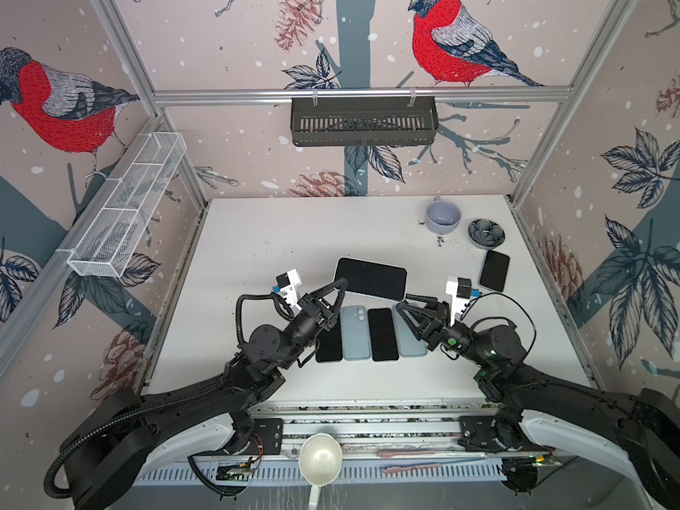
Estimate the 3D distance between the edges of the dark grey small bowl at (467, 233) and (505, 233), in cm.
11.7
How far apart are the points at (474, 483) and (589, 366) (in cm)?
47.2
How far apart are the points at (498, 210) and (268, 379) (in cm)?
100.0
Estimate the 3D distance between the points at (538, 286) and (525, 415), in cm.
48.5
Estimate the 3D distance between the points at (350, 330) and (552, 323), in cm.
57.6
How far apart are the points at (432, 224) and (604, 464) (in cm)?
69.5
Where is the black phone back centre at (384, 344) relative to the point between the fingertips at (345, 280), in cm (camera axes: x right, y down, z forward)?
10.6, 20.4, 19.6
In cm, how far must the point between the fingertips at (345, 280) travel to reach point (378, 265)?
7.7
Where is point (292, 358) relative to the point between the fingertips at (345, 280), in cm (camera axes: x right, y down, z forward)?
-10.1, 13.9, -6.2
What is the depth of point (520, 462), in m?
0.713
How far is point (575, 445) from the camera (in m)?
0.541
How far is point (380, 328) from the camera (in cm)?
89.9
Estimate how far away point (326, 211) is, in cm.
121.8
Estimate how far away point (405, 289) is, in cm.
66.9
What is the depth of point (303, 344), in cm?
63.3
